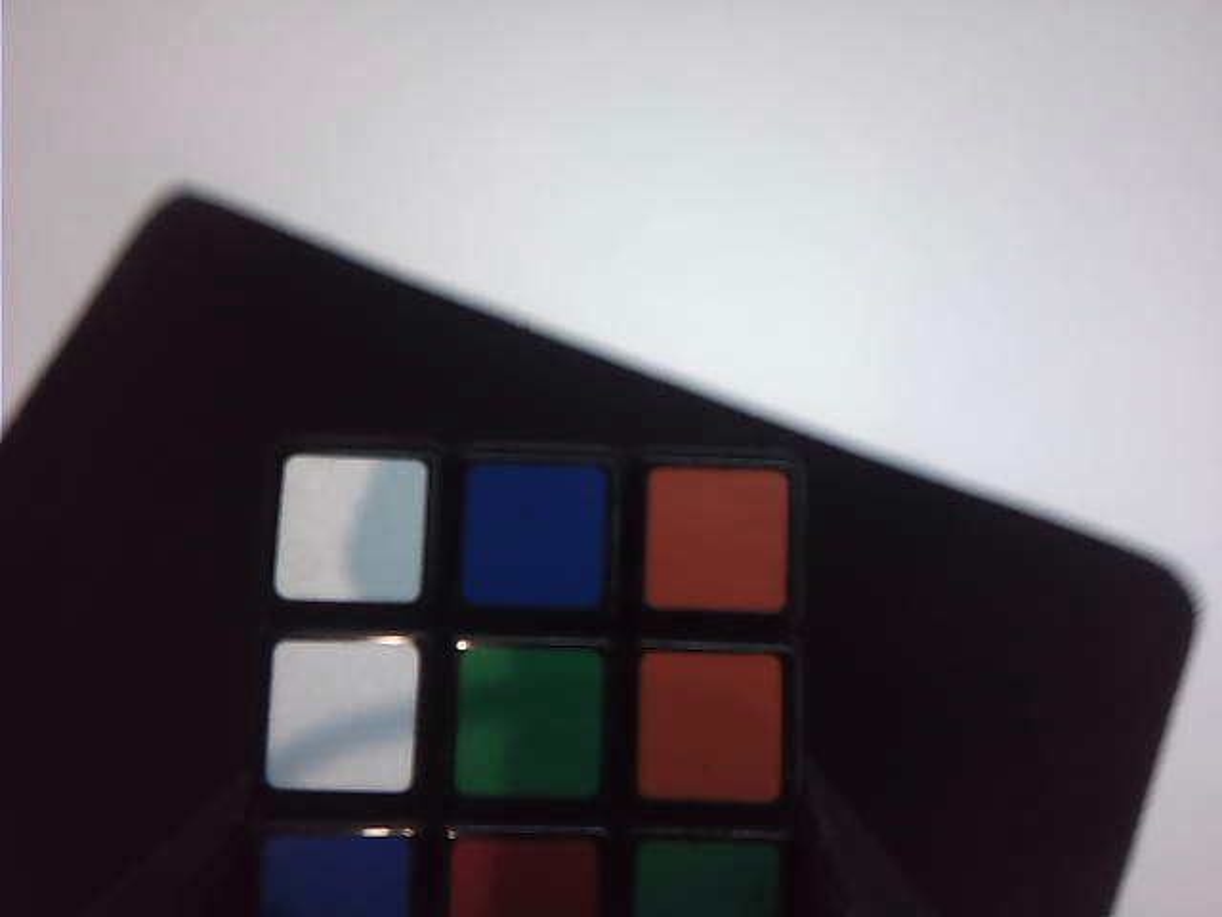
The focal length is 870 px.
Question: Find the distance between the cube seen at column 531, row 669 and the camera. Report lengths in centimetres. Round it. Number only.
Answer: 9

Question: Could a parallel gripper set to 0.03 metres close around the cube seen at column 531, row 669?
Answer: Yes

